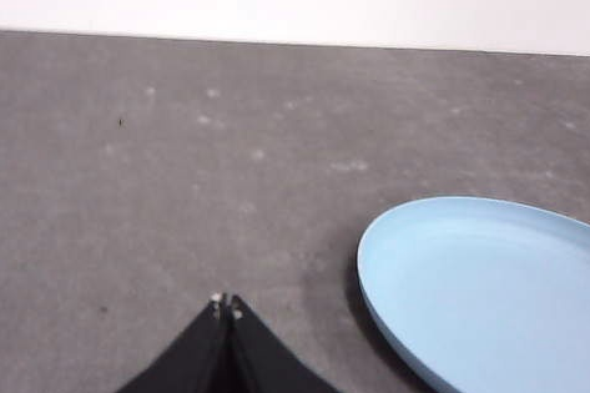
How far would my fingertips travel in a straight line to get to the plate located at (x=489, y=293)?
27.0 centimeters

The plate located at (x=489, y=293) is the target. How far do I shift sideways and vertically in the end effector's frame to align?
15.7 centimeters right, 10.1 centimeters down

